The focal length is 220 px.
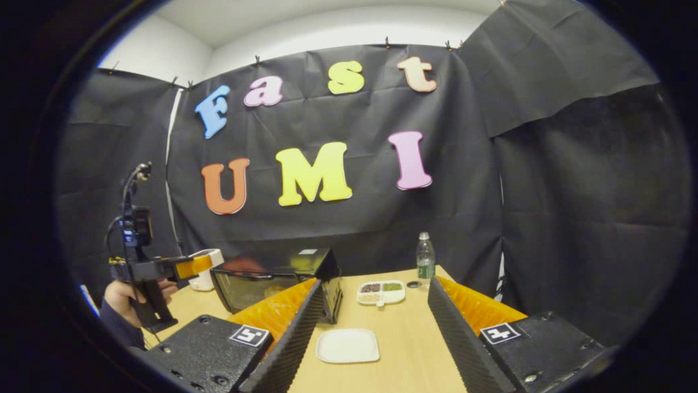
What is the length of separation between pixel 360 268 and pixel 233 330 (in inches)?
36.17

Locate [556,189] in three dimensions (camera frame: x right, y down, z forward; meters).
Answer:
(0.706, -0.031, 0.471)

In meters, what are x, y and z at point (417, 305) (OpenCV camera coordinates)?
(0.188, 0.356, 0.520)

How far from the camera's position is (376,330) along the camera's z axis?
435 mm

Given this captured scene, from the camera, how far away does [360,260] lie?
0.931m

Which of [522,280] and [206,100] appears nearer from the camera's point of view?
[522,280]

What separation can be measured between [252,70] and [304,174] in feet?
2.812

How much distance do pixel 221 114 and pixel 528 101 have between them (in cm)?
151.3

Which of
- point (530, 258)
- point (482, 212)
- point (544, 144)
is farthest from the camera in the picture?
point (482, 212)

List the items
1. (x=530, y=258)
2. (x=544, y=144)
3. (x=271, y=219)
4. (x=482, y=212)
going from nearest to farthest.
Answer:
(x=544, y=144), (x=530, y=258), (x=482, y=212), (x=271, y=219)

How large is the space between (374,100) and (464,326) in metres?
1.095

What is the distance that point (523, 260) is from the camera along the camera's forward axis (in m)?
0.651

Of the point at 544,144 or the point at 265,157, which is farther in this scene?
the point at 265,157

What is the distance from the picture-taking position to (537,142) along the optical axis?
535 millimetres

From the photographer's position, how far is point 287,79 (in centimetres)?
100.5

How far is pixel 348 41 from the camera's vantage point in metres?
1.009

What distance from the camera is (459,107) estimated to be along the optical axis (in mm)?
905

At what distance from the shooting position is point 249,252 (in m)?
0.684

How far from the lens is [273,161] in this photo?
0.992 metres

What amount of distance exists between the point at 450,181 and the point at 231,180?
3.578 feet

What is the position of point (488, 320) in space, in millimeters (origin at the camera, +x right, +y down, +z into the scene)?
(67, 70, 72)

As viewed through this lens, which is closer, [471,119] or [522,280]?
[522,280]

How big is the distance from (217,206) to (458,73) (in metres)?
1.561
